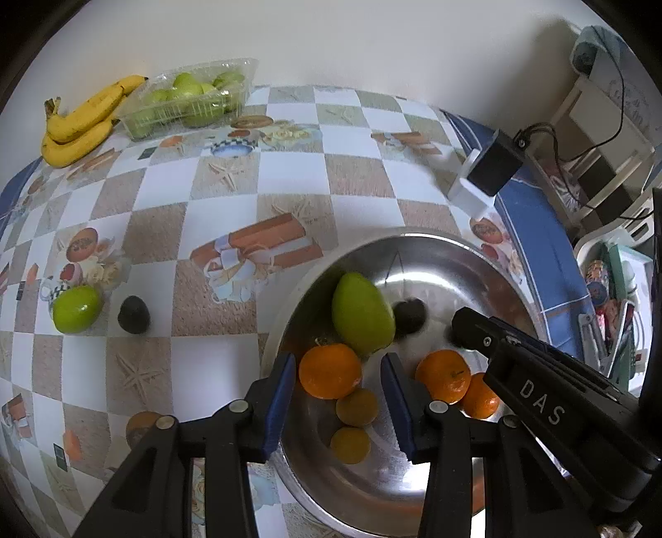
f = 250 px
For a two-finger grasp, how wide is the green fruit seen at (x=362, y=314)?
37 mm

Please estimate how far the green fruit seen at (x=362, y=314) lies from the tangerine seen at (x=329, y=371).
39 mm

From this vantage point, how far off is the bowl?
131 mm

